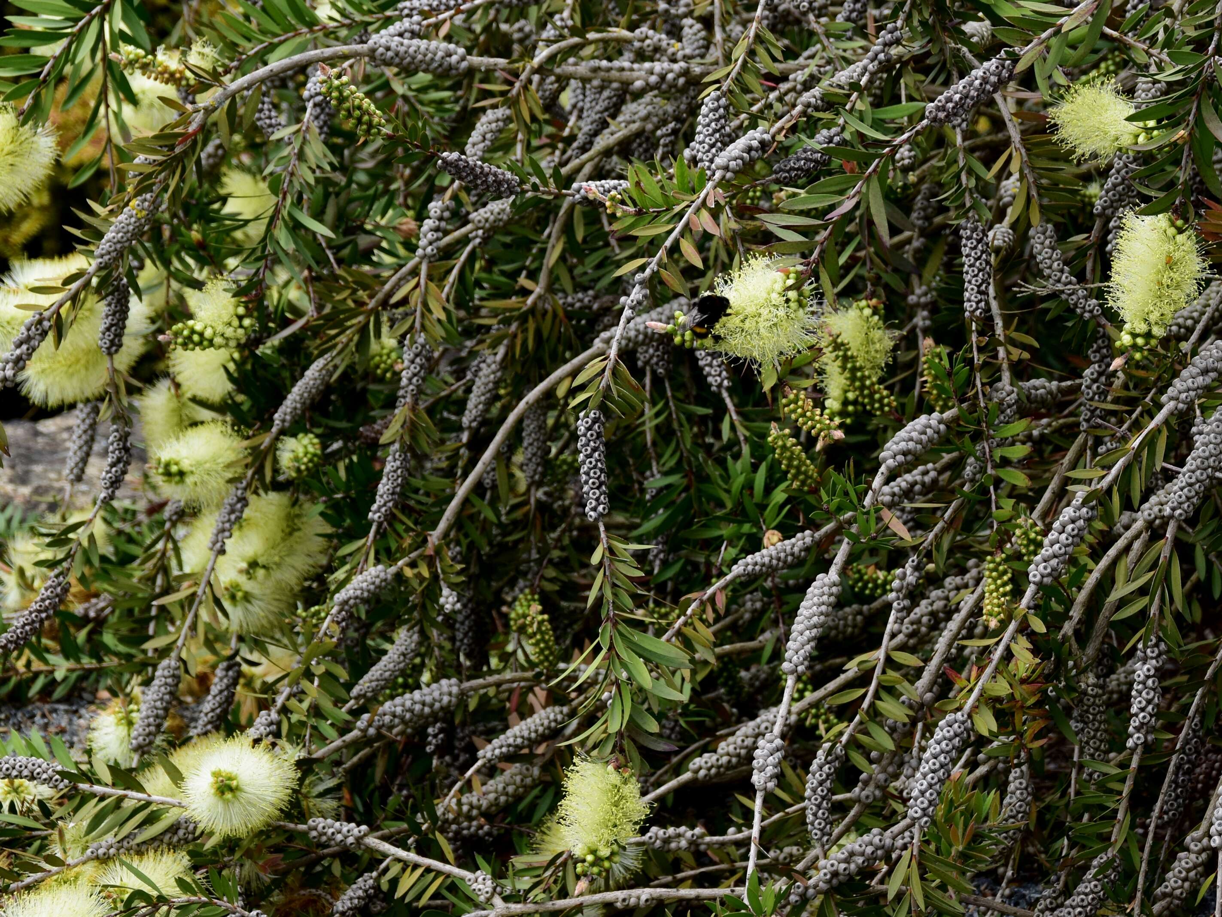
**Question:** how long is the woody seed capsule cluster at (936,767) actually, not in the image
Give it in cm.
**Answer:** 5.2 cm

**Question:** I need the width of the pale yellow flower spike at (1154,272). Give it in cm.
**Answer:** 4.2 cm

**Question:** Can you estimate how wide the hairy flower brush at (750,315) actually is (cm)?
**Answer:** 4.8 cm

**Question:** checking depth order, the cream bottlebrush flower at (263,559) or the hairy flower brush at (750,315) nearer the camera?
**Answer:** The hairy flower brush

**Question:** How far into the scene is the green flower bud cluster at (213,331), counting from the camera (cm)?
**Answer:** 93.3 cm

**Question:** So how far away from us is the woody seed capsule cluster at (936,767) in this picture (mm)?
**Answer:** 716 mm

